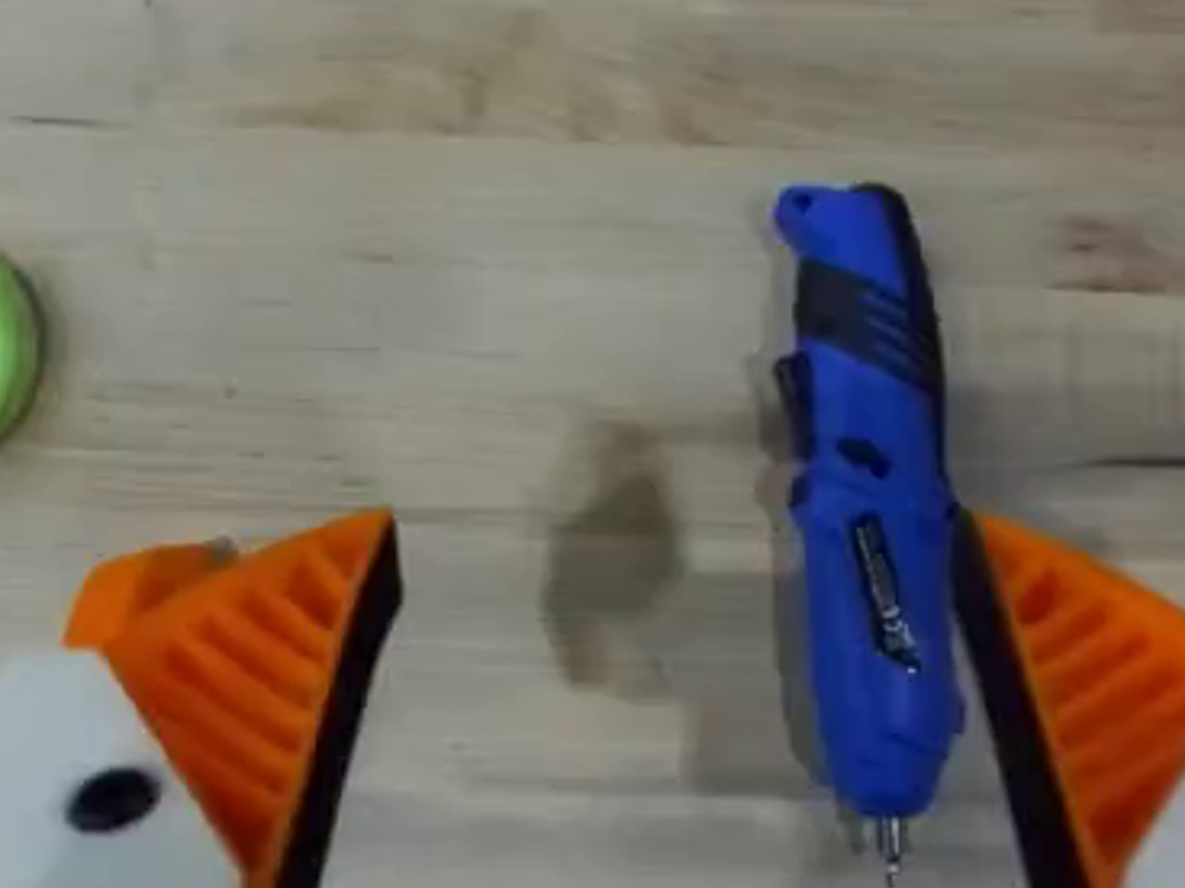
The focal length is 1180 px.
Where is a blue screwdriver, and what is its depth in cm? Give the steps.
Pixel: (861, 374)
Edges: (845, 188), (894, 884)
Size in pixels = sqrt((894 - 845)**2 + (884 - 188)**2) = 698 px
True size ~ 23.9 cm
Depth = focal length * true size / size in pixels = 1180 * 23.9 / 698 = 40.4 cm
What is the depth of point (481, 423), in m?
0.418
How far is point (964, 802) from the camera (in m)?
0.414
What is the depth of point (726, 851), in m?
0.414
